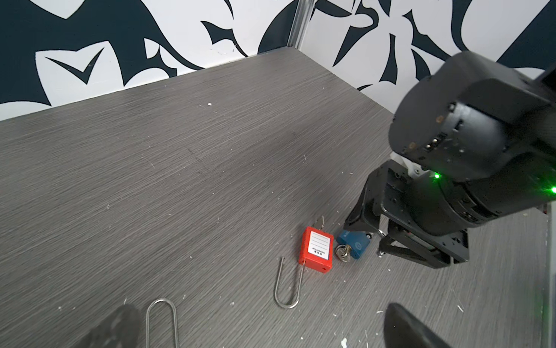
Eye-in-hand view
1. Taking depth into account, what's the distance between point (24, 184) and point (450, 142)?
Approximately 450 millimeters
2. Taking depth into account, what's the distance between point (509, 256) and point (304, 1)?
Approximately 730 millimeters
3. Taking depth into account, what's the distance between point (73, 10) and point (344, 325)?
Approximately 557 millimeters
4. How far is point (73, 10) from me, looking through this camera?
Approximately 356 millimeters
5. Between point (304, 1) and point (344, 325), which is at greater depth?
Point (304, 1)
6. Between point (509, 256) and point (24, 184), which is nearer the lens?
Point (24, 184)
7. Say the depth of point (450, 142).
Approximately 160 millimeters
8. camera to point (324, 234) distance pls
Approximately 350 millimeters
